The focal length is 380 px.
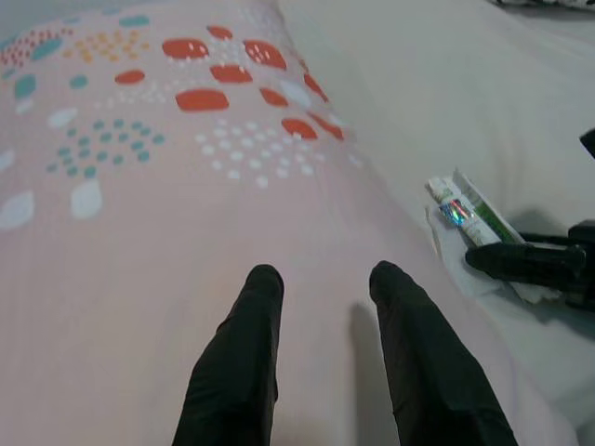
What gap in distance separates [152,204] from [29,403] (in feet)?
0.29

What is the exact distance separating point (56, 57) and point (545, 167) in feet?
1.40

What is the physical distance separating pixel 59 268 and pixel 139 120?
9.8 cm

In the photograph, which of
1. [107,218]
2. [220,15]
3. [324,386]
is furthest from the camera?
[220,15]

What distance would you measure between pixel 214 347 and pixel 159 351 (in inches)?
2.98

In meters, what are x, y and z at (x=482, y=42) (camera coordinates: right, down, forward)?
(0.249, -0.252, 0.522)

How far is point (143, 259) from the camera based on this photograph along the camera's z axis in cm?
15.8

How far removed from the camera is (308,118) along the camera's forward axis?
247mm

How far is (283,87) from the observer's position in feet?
0.89

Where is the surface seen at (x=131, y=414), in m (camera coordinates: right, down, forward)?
(-0.056, 0.063, 0.125)

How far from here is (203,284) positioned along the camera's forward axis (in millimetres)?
151

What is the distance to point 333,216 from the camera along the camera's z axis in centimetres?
18.1

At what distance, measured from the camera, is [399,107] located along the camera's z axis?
0.45 metres

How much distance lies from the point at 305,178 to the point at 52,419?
139mm

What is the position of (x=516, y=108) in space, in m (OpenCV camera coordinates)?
(0.241, -0.131, 0.425)

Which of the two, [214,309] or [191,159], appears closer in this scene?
[214,309]

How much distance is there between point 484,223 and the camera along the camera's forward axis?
32.2cm

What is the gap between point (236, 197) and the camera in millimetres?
178

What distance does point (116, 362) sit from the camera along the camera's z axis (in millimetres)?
134

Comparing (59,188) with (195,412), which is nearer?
(195,412)

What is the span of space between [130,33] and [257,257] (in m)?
0.24

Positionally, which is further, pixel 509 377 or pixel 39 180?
pixel 39 180

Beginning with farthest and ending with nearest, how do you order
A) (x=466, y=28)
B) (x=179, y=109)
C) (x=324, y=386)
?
(x=466, y=28)
(x=179, y=109)
(x=324, y=386)
